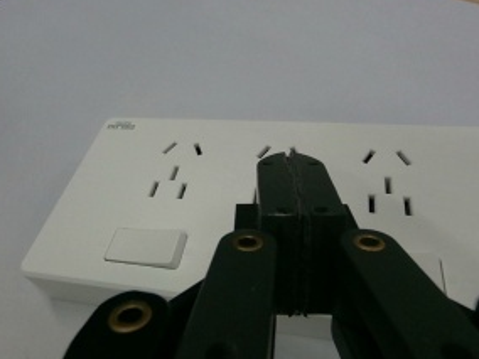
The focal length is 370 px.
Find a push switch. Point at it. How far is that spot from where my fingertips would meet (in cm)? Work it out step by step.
Where the fingertips would meet: pixel (284, 181), depth ~ 11.2 cm
Push switch: pixel (147, 248), depth ~ 13.5 cm
Forward = object depth - fingertip depth = 13.5 - 11.2 = 2.3 cm
Right of the fingertips ~ -4.9 cm
Down from the fingertips ~ 2.6 cm
Straight-line distance = sqrt(forward**2 + right**2 + down**2) = sqrt(2.3**2 + (-4.9)**2 + 2.6**2) = 6.0 cm
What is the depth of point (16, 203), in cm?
19.1
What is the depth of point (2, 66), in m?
0.286
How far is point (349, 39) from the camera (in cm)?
24.8
